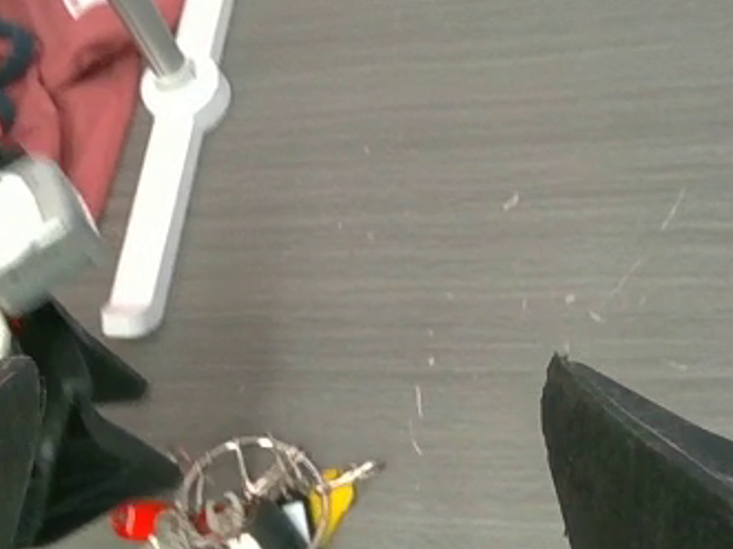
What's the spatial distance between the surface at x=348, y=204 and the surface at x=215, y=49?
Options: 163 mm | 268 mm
163 mm
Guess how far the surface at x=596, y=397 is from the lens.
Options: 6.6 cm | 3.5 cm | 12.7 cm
12.7 cm
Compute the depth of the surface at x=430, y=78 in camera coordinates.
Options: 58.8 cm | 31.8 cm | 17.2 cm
58.8 cm
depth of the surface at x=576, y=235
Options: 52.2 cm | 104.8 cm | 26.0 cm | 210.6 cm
52.2 cm
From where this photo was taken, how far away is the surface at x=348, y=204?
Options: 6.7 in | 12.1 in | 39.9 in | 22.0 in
22.0 in
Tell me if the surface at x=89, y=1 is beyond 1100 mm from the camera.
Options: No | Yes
No
